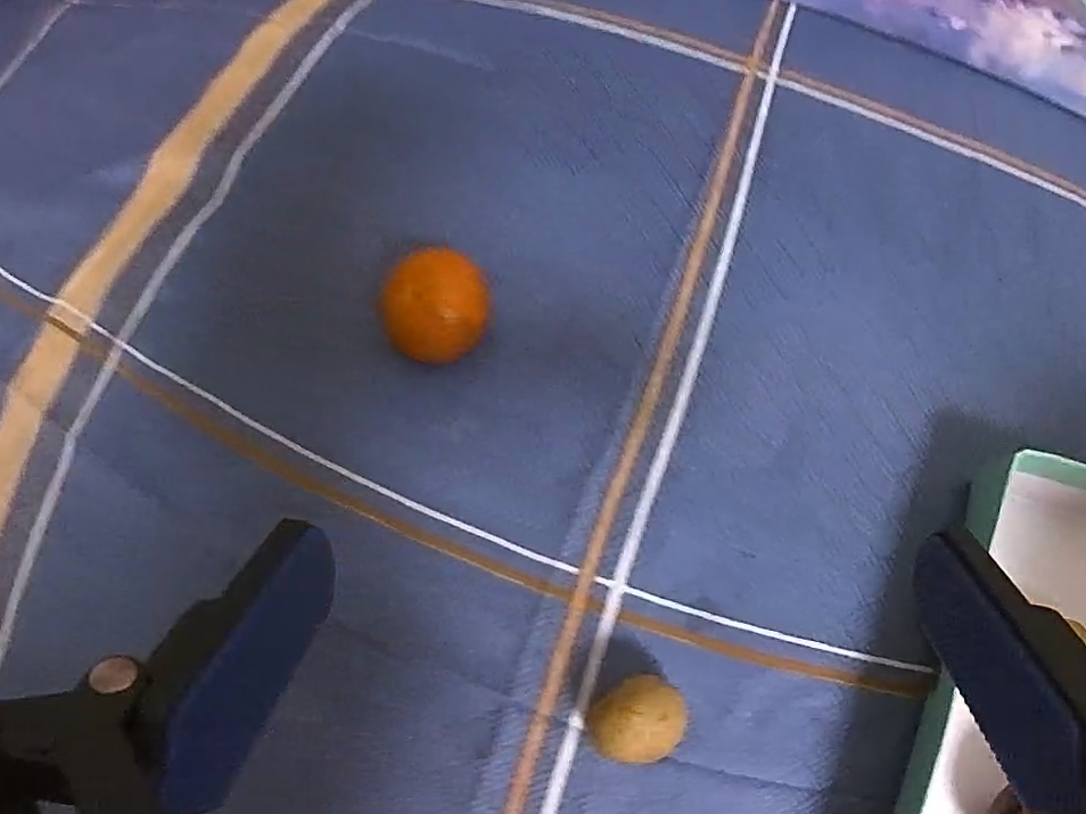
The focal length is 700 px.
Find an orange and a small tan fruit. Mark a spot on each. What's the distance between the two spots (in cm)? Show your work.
Orange: pixel (433, 303), depth ≈ 20.8 cm
Small tan fruit: pixel (635, 718), depth ≈ 15.9 cm
Offset in the image plane ≈ 12.4 cm
Depth offset = 20.8 - 15.9 = 4.9 cm
Straight-line distance = √(offset in the image plane² + depth offset²) = √(12.4² + 4.9²) = 13.3 cm
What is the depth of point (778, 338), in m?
0.235
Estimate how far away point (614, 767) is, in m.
0.169
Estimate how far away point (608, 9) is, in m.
0.314
